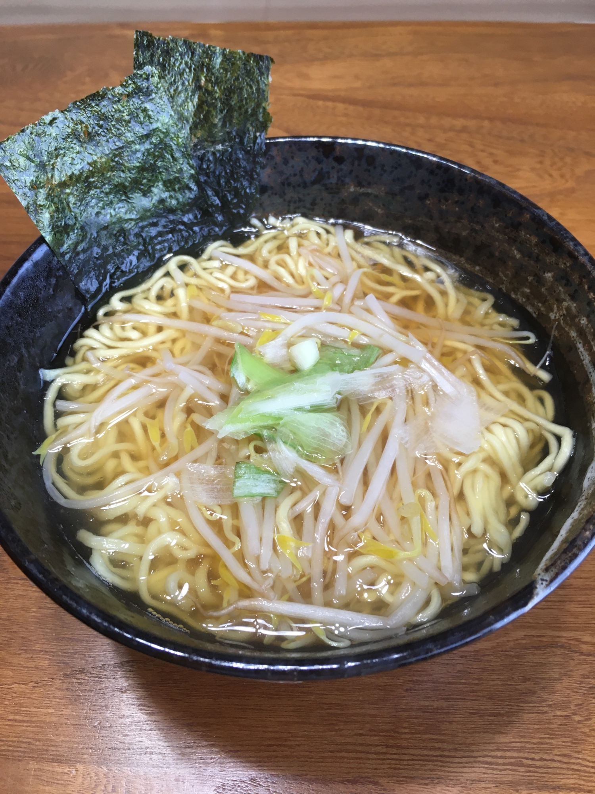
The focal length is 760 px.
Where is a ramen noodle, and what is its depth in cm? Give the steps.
Position in the image: (300, 435)
Edge pixels: (38, 451), (569, 431)
Span in the image = √((569 - 38)² + (451 - 431)²) = 531 px
Real span ≈ 16.0 cm
Distance = focal length × real span / span in the image = 760 × 16.0 / 531 = 22.9 cm
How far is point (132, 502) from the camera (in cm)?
22.2
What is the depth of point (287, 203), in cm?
28.8
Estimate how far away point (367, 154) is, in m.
0.26
